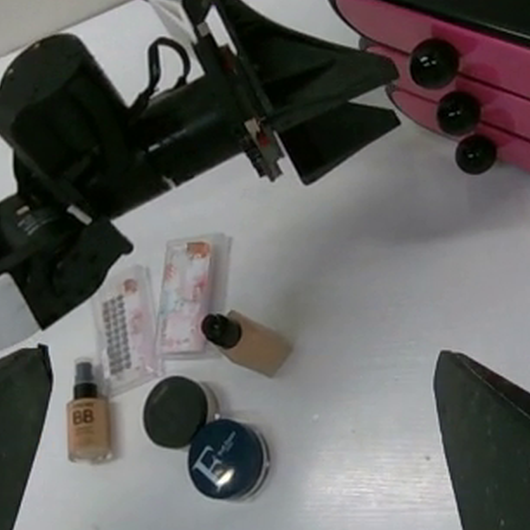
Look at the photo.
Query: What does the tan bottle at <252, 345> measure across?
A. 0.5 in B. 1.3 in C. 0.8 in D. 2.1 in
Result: B.
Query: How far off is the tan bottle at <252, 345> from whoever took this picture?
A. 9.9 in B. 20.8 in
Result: B.
